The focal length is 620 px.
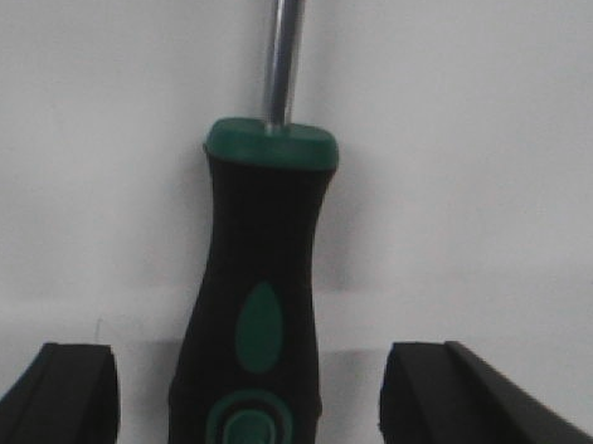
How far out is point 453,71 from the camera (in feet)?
0.48

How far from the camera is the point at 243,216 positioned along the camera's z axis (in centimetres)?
12.6

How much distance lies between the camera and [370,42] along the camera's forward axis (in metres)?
0.14

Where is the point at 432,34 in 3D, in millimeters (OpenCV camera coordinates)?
(30, -42, 144)

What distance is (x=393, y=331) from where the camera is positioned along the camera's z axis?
0.17 meters

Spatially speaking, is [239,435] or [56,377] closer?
[56,377]

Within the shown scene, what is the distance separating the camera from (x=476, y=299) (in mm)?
166

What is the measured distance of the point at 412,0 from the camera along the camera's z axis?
142 mm

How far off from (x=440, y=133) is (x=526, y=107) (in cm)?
2.1

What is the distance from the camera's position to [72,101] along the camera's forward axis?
141 mm

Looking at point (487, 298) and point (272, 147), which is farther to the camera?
point (487, 298)

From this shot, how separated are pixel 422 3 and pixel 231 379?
0.09m

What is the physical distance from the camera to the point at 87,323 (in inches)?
6.18

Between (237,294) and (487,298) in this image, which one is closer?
(237,294)

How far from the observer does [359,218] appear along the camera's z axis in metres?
0.16

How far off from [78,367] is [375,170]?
0.277ft

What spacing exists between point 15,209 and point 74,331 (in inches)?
1.35

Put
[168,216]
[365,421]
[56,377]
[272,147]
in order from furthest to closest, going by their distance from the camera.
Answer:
[365,421] > [168,216] > [272,147] > [56,377]

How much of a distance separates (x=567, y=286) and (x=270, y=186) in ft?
0.29

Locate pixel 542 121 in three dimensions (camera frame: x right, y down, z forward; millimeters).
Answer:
(57, -24, 153)

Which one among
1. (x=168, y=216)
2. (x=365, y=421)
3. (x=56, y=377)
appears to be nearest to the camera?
(x=56, y=377)

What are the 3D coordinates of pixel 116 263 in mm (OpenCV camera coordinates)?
(-45, 10, 153)

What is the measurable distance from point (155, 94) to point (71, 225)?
0.04m
